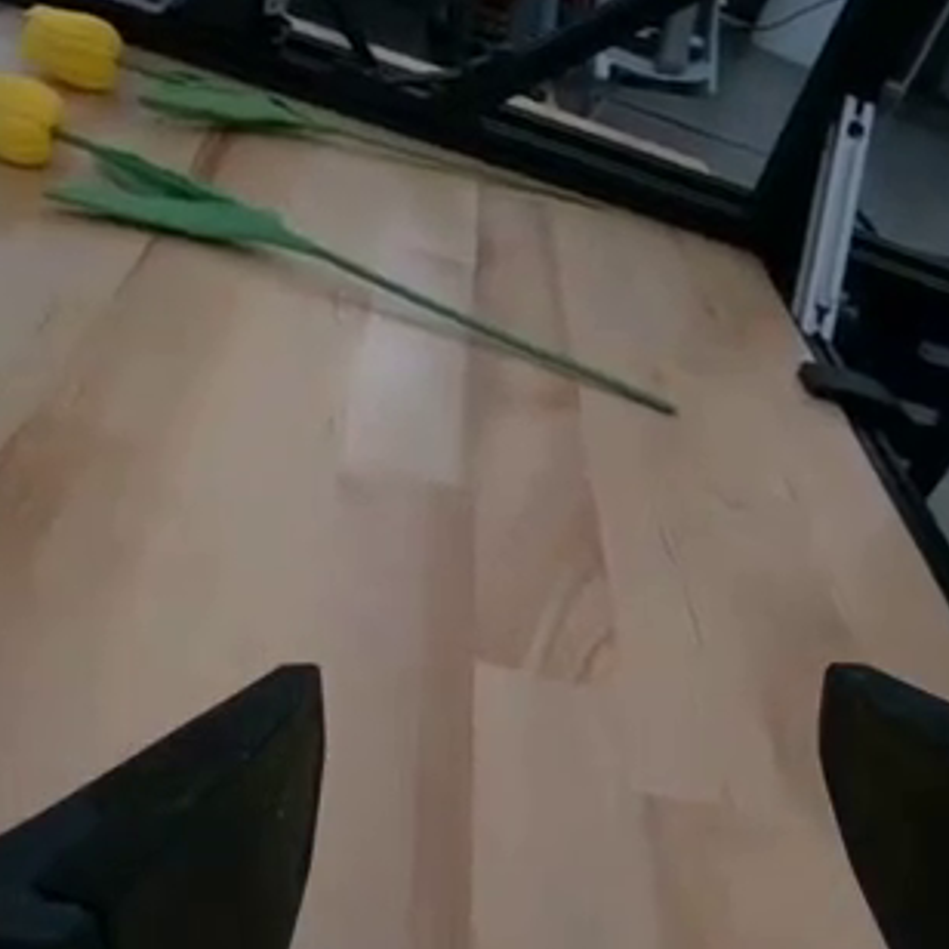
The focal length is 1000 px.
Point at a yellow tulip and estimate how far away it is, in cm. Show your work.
Position in the image: (69, 41)
Edges: (19, 40), (119, 57)
Size in pixels = √((119 − 19)² + (57 − 40)²) = 101 px
Actual size ≈ 4.7 cm
Depth = focal length × actual size ÷ size in pixels = 1000 × 4.7 ÷ 101 = 46.5 cm
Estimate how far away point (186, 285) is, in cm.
38.4
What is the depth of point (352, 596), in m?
0.28
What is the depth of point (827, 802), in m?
0.28
